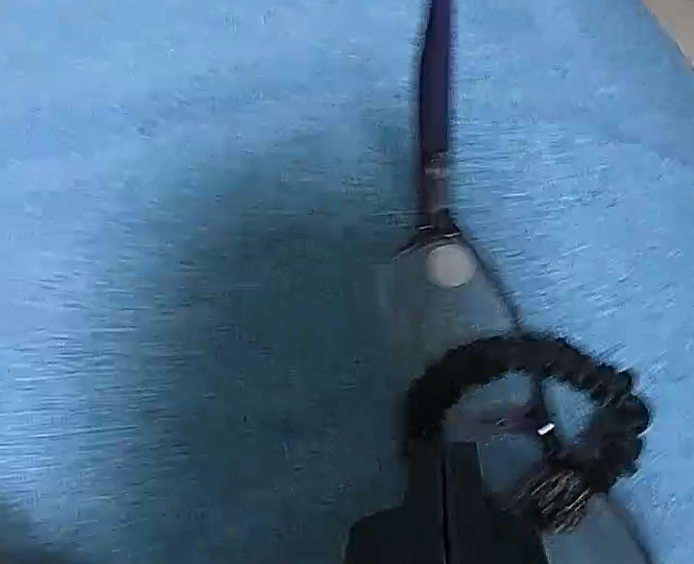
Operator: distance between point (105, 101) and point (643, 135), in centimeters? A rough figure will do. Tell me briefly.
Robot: Just about 20 cm.
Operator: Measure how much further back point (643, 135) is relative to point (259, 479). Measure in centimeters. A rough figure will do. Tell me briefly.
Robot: Something like 7 cm.
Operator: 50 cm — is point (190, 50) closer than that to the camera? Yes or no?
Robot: yes
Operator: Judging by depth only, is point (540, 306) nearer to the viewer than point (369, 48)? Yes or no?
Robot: yes
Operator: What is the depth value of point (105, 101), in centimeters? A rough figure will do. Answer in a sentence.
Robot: Its depth is about 21 cm.
